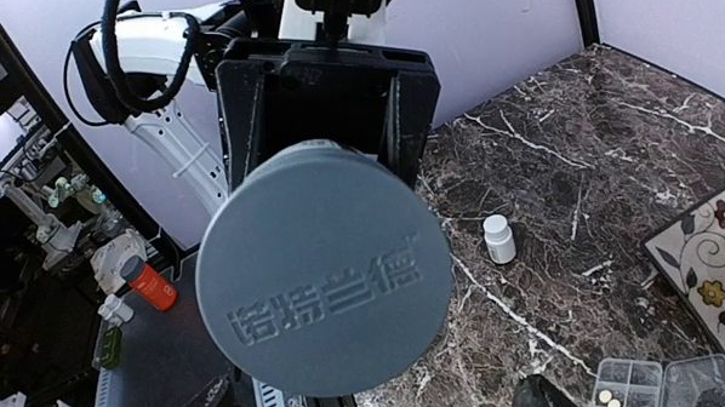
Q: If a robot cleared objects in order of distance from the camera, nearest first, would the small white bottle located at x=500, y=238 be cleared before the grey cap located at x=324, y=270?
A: no
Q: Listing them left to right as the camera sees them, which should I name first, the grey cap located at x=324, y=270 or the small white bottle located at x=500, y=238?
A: the grey cap
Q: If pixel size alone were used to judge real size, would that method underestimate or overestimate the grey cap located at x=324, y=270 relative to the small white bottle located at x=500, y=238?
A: overestimate
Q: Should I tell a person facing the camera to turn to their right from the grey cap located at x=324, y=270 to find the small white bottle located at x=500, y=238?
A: no
